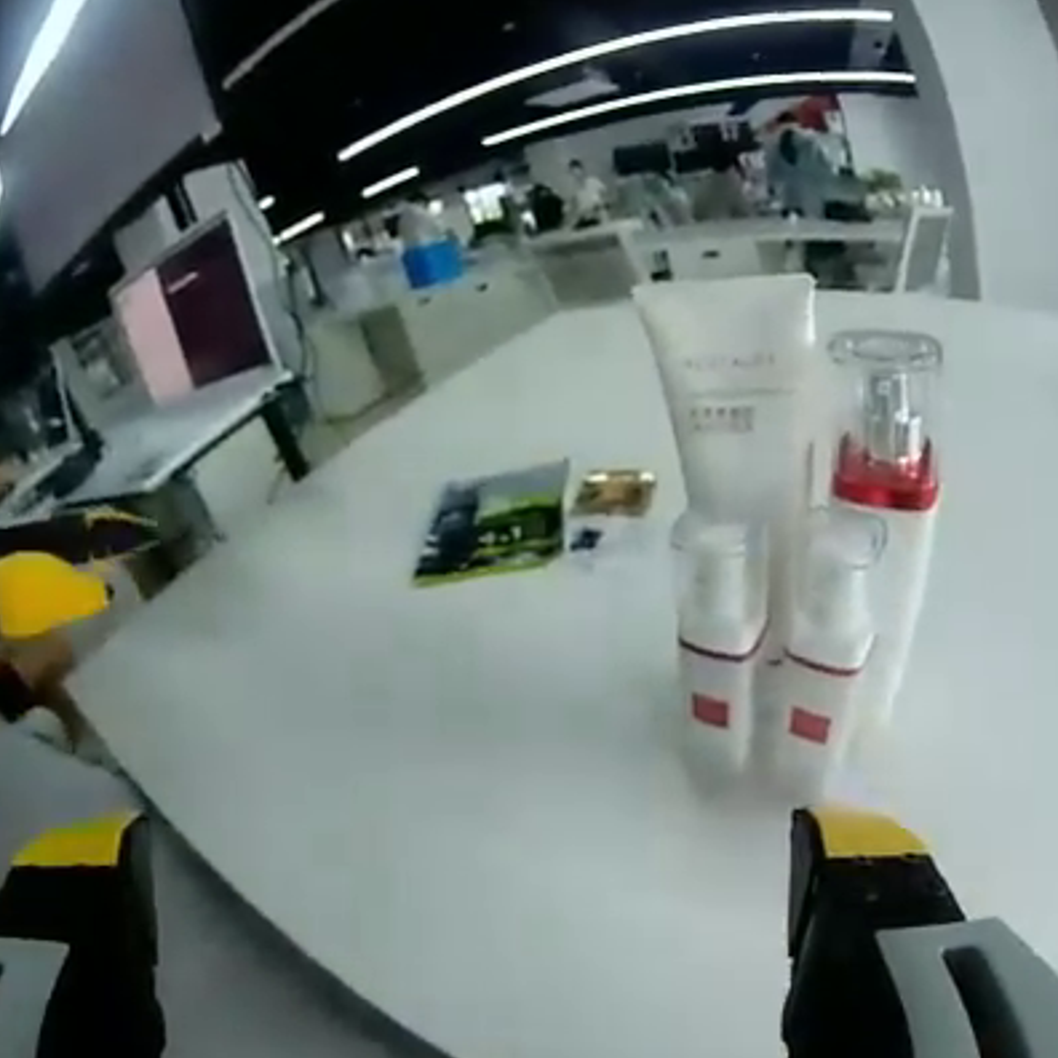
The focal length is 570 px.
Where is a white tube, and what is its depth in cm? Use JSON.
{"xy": [733, 412], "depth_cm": 16.8}
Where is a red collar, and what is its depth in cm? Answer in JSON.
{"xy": [888, 484], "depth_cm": 13.6}
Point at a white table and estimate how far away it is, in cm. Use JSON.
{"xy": [428, 813], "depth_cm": 25.1}
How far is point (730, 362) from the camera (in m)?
0.161
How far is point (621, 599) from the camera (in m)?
0.333
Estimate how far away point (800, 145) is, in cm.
260.0
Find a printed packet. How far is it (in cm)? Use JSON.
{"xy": [492, 522], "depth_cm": 45.4}
